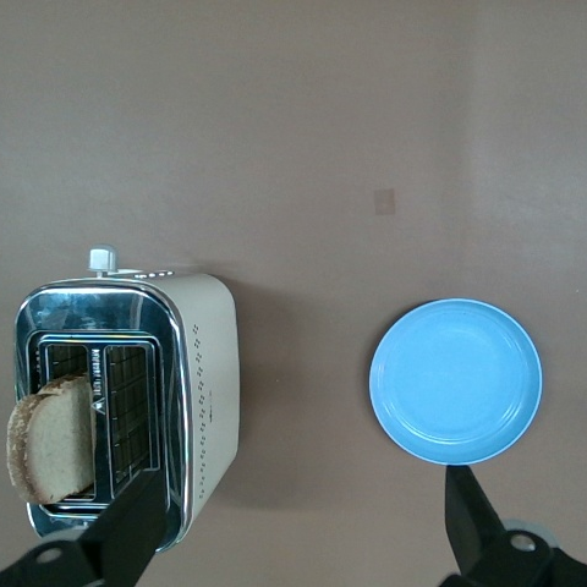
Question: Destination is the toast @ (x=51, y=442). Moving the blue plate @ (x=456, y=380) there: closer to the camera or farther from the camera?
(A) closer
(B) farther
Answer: A

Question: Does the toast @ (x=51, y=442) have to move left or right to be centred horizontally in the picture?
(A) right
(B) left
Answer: A

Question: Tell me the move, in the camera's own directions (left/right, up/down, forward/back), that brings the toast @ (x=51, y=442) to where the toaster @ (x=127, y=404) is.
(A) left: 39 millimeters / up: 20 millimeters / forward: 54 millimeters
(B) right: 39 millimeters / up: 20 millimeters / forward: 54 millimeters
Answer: B

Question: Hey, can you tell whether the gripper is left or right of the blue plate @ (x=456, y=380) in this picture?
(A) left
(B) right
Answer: A

